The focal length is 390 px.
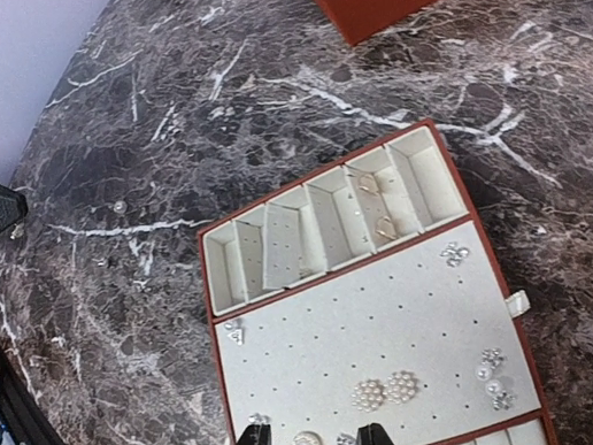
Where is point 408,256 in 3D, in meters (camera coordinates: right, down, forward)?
(0.051, 0.015, 0.174)

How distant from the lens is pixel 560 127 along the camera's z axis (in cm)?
17.8

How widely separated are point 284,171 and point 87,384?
0.25 meters

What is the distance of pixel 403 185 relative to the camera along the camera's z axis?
18.8 centimetres

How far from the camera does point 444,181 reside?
7.10 inches

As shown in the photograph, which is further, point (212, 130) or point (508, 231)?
point (212, 130)

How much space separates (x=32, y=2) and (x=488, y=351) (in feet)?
2.79

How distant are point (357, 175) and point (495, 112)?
0.09 meters

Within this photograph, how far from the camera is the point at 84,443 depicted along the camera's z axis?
27.1cm

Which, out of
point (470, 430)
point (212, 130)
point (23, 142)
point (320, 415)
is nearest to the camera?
point (470, 430)

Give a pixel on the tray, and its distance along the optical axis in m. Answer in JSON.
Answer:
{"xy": [214, 311], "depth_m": 0.219}

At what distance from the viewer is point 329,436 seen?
0.16 metres

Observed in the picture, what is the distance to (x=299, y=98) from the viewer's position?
275 mm

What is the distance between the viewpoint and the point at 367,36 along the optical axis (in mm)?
262

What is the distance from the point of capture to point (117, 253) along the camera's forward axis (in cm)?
32.1

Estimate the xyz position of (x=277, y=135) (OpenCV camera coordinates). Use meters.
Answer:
(-0.013, -0.061, 0.272)

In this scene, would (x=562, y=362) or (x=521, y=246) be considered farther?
(x=521, y=246)

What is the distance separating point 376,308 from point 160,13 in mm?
491
